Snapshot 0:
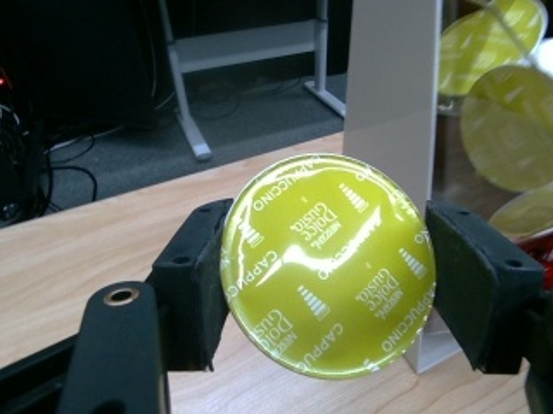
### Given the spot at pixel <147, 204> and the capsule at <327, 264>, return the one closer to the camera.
capsule at <327, 264>

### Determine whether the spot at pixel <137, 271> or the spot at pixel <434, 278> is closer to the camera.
spot at pixel <434, 278>

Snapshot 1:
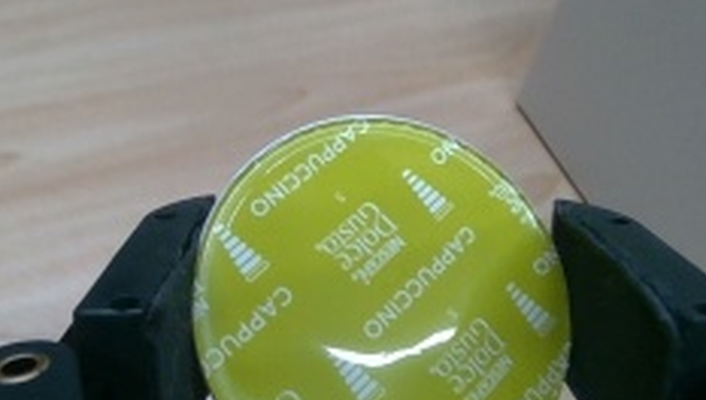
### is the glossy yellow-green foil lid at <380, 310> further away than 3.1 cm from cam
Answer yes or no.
yes

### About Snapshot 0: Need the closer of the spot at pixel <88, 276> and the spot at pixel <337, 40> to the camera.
spot at pixel <88, 276>

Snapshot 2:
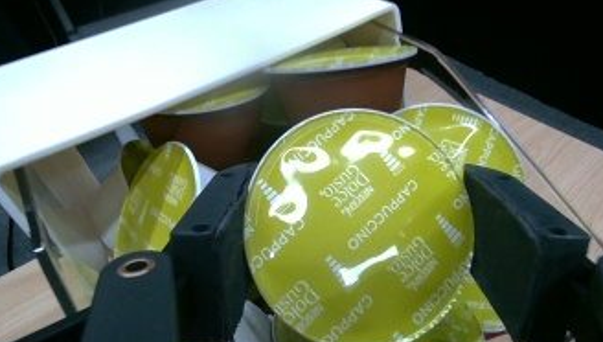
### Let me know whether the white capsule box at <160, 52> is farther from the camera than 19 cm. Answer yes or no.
no

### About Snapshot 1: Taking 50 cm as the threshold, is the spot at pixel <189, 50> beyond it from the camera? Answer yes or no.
no

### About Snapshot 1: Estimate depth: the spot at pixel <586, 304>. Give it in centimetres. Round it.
9

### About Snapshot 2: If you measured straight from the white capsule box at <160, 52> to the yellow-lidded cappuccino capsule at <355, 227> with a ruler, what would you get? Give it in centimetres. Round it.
10

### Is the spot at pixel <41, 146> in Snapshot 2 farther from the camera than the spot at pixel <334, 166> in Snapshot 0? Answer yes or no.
yes

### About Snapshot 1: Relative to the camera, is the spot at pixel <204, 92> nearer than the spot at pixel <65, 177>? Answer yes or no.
no

